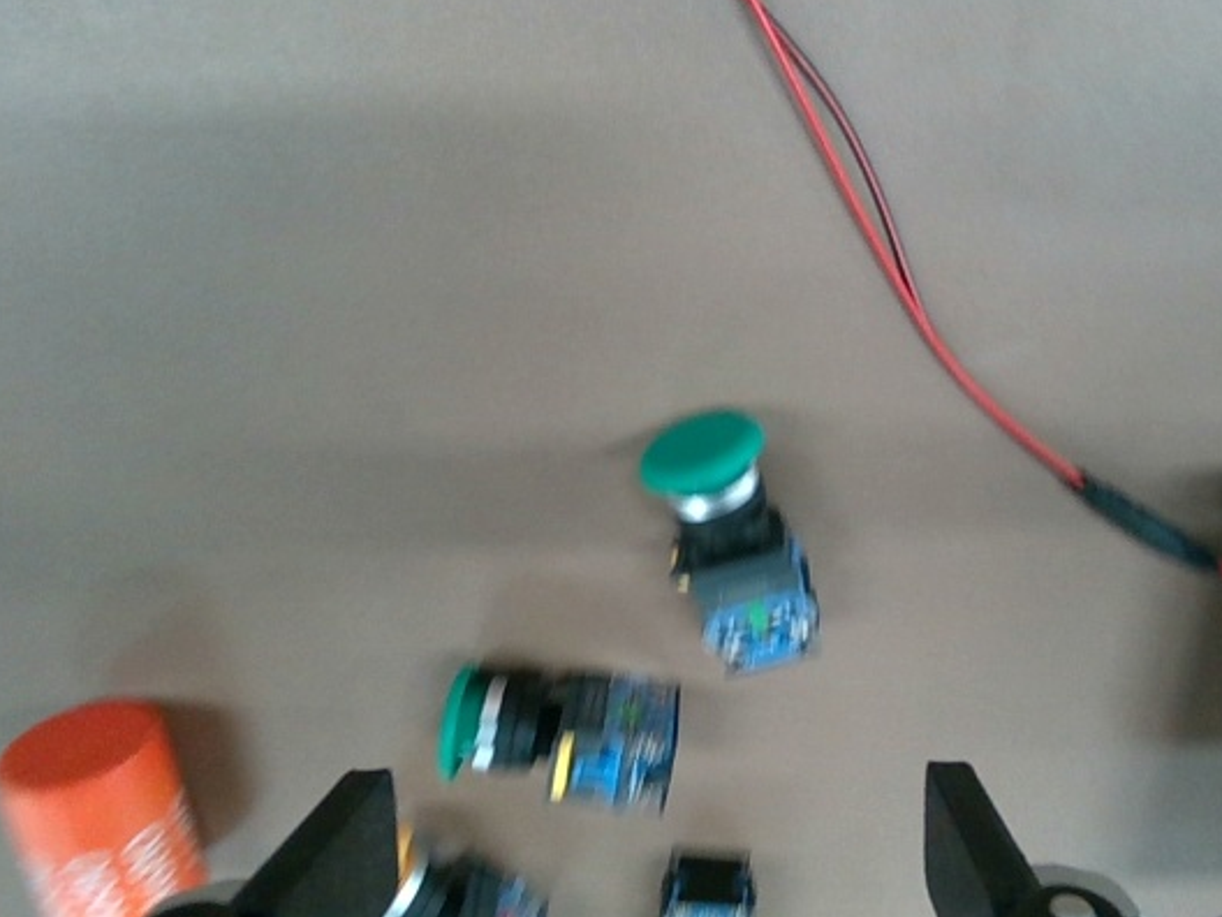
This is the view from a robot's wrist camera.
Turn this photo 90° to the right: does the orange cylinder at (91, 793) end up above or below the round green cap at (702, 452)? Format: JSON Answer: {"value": "above"}
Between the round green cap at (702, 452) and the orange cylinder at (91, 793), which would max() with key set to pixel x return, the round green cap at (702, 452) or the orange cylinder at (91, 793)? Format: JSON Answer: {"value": "the round green cap"}
